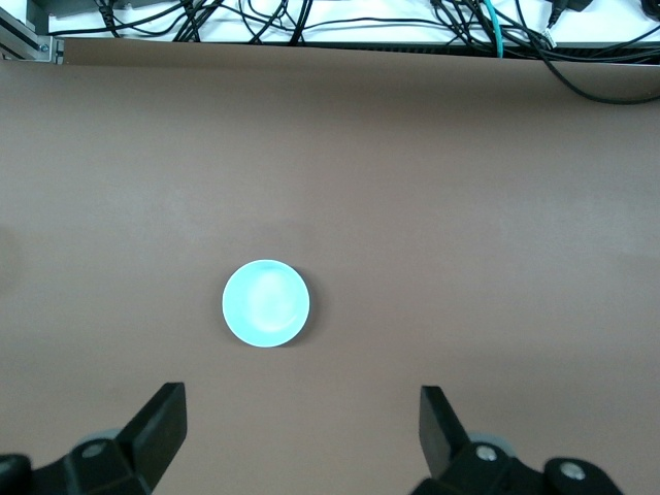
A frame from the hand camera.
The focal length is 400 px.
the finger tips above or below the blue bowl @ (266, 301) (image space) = Below
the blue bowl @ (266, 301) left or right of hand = Left
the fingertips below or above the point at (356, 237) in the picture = Below
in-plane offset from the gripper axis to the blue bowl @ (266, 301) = 8.2 cm left, 6.6 cm down
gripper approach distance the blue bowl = 41.7 cm
